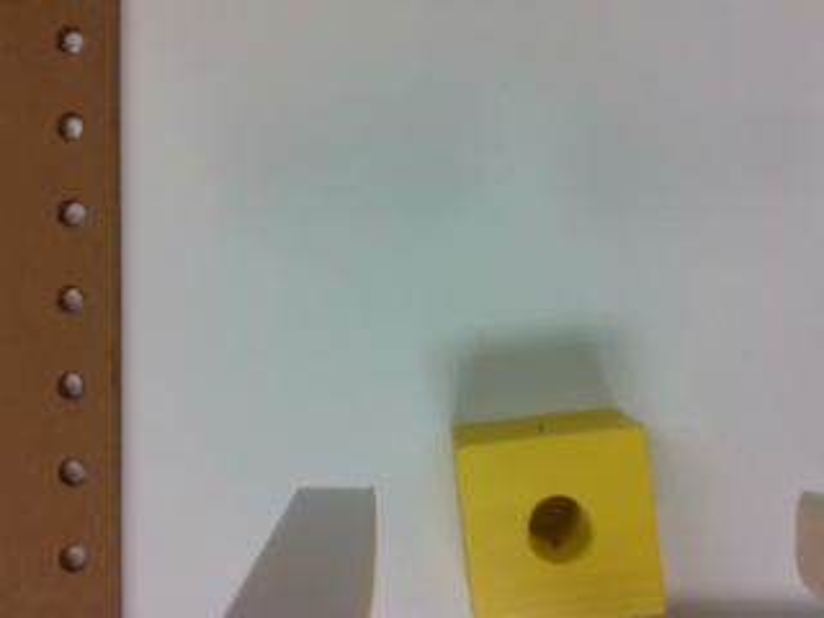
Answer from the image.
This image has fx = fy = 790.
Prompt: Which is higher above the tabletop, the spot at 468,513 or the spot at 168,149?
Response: The spot at 468,513 is higher.

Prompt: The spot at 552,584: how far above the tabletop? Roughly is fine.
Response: Its height is 3 cm.

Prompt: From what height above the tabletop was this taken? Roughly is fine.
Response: It's 24 cm up.

